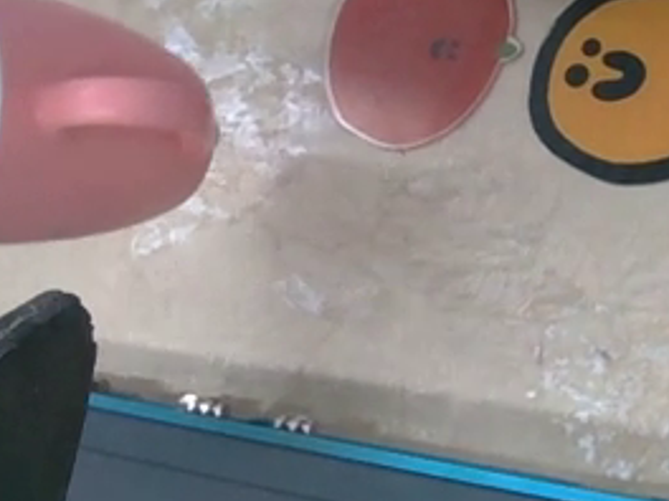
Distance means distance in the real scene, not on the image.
Estimate the distance that separates the spot at column 596, row 292 and the spot at column 49, row 446. Reply in plain English.

Estimated: 11.8 in.

How far is the spot at column 599, row 413 from where the picture was taken? Reply in plain English.

The spot at column 599, row 413 sits about 15.6 in away.

What's the distance from my viewpoint to the spot at column 285, row 261? Reply in plain English.

18.1 in.

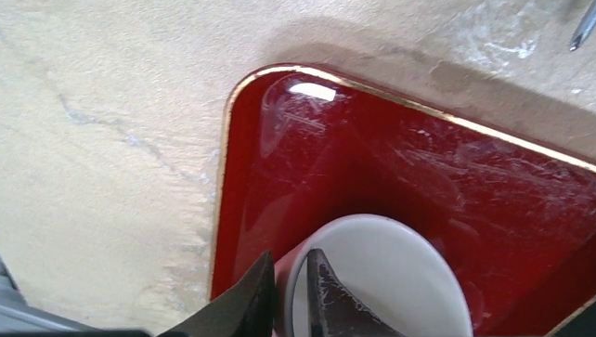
Estimate the distance that separates the spot at column 185, row 199 and the spot at column 159, row 294. Reply in plain English.

Estimated: 4.3 in.

How far is the spot at column 387, row 94 from where the picture was taken? Reply in plain English.

The spot at column 387, row 94 sits about 5.5 in away.

What's the distance from my viewpoint to the spot at column 149, row 162? Reply in plain English.

8.4 in.

